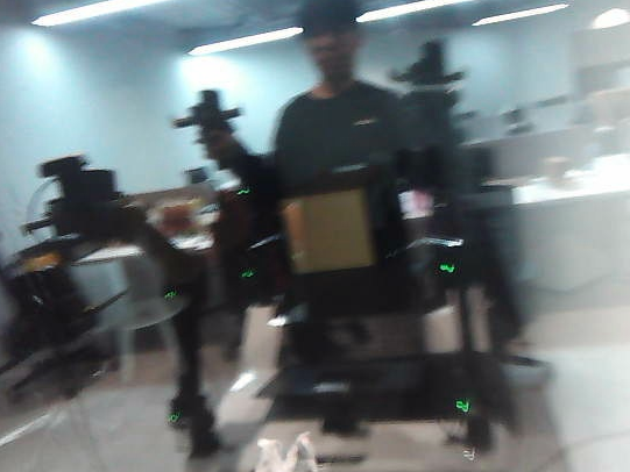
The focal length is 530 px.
As for the surface at (361, 357) and the surface at (448, 429), the farther away is the surface at (361, 357).
The surface at (224, 429) and the surface at (288, 333) differ in depth, and the closer of them is the surface at (224, 429).
The surface at (323, 395) sits 1.2 m from the camera.
The range from the camera to the surface at (217, 455) is 1.2 m.
Measured from the camera, the surface at (228, 463) is 1.2 m away.
